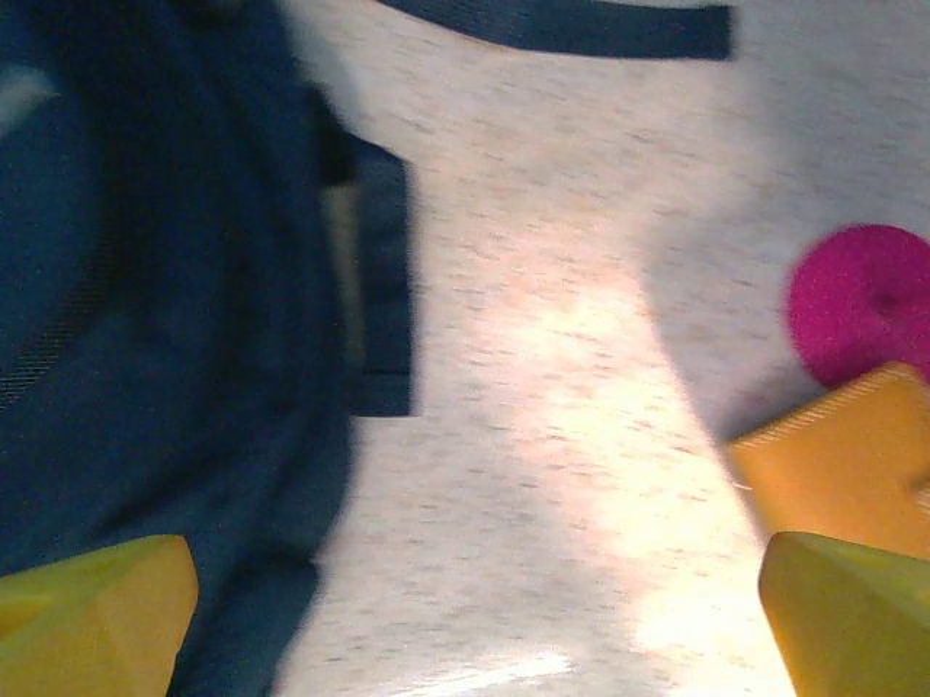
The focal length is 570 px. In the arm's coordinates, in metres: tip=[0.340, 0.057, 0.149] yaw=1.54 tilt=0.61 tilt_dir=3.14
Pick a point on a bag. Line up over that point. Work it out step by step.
Bag: at (160, 291)
Going straight down, the gripper lands at: (482, 490)
Gap right in the picture ≈ -0.086 m
Gap up in the picture ≈ 0.061 m
Picture right, in the arm's axes = (cos(yaw), sin(yaw)) = (cos(1.54), sin(1.54)) = (0.031, 1.000)
Picture up, in the arm's axes = (-sin(yaw), cos(yaw)) = (-1.000, 0.031)
Move = gap right × picture right + gap up × picture up = -0.086 × (0.031, 1.000) + 0.061 × (-1.000, 0.031) = (-0.064, -0.084) m
Goal = tip + move = (0.340, 0.057) + (-0.064, -0.084) = (0.276, -0.027) m
Distance to move = √((-0.064)² + (-0.084)²) = 0.106 m
Lined up before moving (within 0.02 m)? 0.106 ≥ 0.02, so no
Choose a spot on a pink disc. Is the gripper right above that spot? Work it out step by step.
Pink disc: at (865, 298)
Going straight down, the gripper lands at: (482, 490)
Gap right in the picture ≈ 0.157 m
Gap up in the picture ≈ 0.075 m
Picture right, in the arm's axes = (cos(yaw), sin(yaw)) = (cos(1.54), sin(1.54)) = (0.031, 1.000)
Picture up, in the arm's axes = (-sin(yaw), cos(yaw)) = (-1.000, 0.031)
Move = gap right × picture right + gap up × picture up = 0.157 × (0.031, 1.000) + 0.075 × (-1.000, 0.031) = (-0.070, 0.159) m
Goal = tip + move = (0.340, 0.057) + (-0.070, 0.159) = (0.270, 0.216) m
Distance to move = √((-0.070)² + 0.159²) = 0.174 m
Lined up (within 0.02 m)? 0.174 ≥ 0.02, so no
